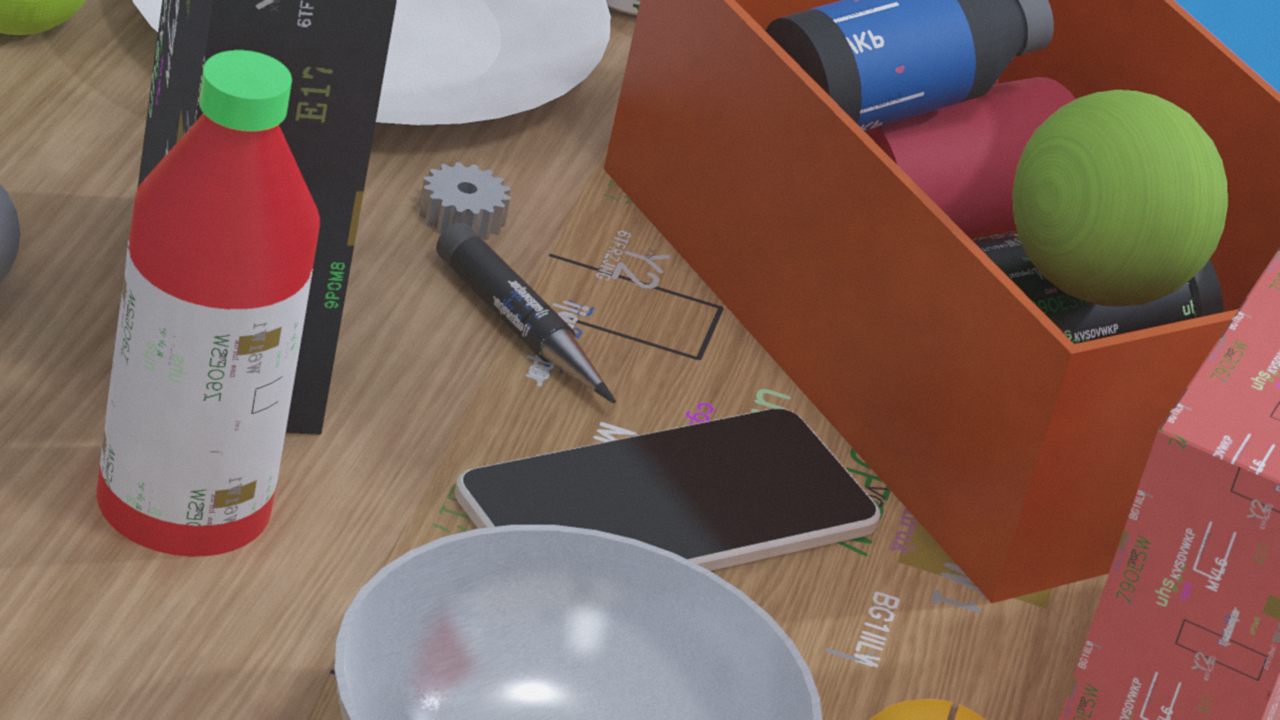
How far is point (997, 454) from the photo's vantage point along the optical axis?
1.383m

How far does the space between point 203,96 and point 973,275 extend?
12.04 inches

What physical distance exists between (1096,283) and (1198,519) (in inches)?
9.84

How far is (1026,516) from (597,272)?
0.791ft

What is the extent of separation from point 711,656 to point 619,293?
0.263 m

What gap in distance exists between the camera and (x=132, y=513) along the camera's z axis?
1.332 m

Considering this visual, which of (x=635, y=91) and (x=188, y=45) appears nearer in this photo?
(x=188, y=45)

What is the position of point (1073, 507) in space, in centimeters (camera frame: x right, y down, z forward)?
(16.4, 5.6, 139.3)

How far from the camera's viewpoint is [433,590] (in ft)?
4.215

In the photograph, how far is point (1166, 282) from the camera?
4.589 feet

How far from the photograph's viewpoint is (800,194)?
1.467 m

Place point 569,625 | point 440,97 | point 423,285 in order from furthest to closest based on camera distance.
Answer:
point 440,97 → point 423,285 → point 569,625

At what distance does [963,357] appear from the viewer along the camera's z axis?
4.565 ft

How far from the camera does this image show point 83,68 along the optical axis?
158.3 cm

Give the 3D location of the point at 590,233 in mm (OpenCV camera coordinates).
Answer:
(-21, -53, 1553)

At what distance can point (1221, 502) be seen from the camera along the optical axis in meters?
1.153

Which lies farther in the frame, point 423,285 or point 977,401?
point 423,285

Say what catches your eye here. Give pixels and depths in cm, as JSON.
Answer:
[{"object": "bottle", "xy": [910, 51], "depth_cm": 150.0}, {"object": "gear", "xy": [464, 199], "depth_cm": 153.2}]
